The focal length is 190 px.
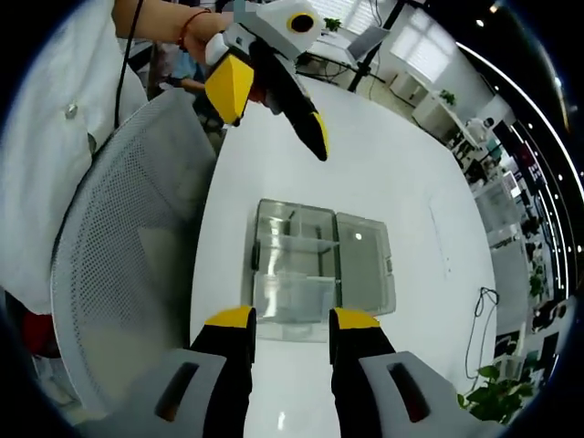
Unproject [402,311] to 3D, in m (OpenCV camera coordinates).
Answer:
(0.214, 0.172, 0.303)

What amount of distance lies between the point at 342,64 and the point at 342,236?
28.11 inches

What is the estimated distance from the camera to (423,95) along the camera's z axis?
113.47 inches

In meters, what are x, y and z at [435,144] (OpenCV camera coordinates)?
(0.755, -0.416, 0.750)

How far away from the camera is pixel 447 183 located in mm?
597

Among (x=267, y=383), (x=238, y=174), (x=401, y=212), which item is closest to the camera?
(x=267, y=383)

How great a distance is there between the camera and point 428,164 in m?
0.586

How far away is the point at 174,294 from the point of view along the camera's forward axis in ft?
0.762

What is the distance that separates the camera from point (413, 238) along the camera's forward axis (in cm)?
38.8

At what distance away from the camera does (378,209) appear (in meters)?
0.385

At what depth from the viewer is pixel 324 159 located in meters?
0.183

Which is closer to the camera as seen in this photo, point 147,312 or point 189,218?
point 147,312

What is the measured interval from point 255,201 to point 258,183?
0.117 feet

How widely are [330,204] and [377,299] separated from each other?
0.187 metres

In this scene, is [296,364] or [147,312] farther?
[296,364]

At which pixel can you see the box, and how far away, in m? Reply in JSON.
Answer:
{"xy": [297, 275], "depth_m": 0.276}

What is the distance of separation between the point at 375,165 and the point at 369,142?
9.1cm

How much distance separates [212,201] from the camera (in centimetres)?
28.5
